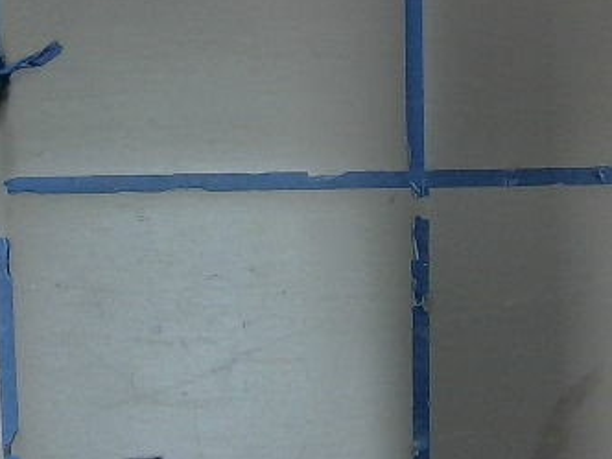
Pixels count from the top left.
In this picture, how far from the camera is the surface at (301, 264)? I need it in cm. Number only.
49.6
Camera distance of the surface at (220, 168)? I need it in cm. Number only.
48.9
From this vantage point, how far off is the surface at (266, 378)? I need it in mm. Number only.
509
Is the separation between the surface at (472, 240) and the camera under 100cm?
yes
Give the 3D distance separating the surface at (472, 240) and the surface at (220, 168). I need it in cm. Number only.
15.1
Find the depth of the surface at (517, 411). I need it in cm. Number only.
50.4
